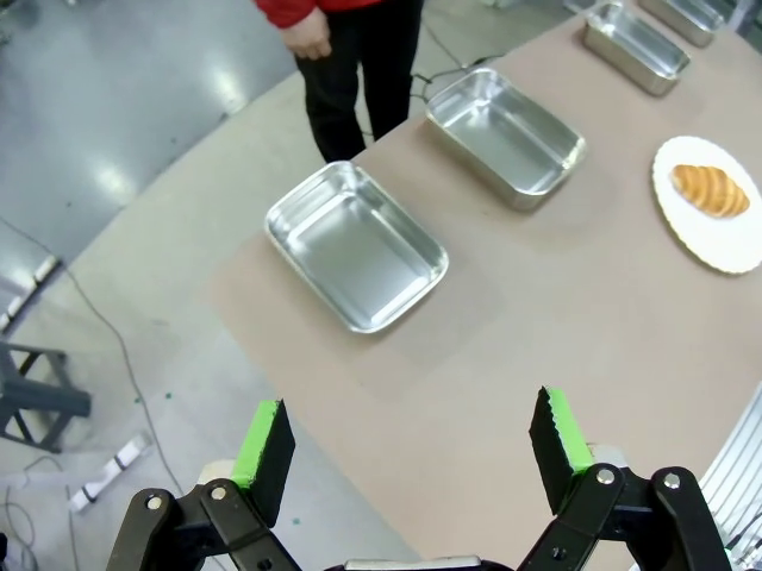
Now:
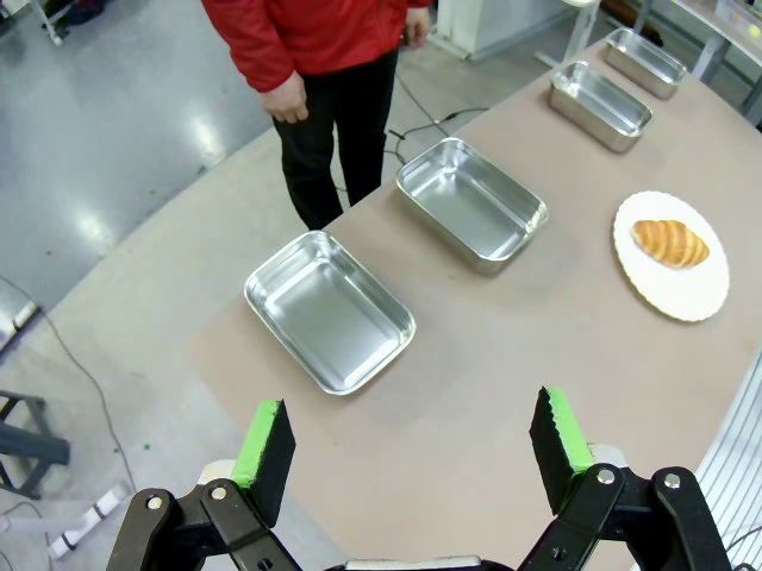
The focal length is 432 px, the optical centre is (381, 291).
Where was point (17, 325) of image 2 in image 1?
[37, 280]
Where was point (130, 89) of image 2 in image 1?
[148, 40]
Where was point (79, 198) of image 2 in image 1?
[98, 149]
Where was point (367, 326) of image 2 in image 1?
[395, 262]
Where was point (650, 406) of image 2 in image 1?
[688, 358]
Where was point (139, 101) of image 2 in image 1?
[158, 51]
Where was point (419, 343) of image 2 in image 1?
[451, 279]
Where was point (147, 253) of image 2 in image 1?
[168, 201]
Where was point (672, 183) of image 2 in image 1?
[710, 131]
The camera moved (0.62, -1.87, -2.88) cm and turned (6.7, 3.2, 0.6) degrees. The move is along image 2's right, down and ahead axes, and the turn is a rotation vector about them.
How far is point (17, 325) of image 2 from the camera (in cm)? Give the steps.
Same point in image 1: (37, 280)
Lens distortion: too large to triangulate
Estimated depth ≈ 148.9 cm
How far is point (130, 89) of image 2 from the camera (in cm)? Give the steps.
Same point in image 1: (148, 40)
Lens distortion: too large to triangulate
Estimated depth ≈ 211.6 cm
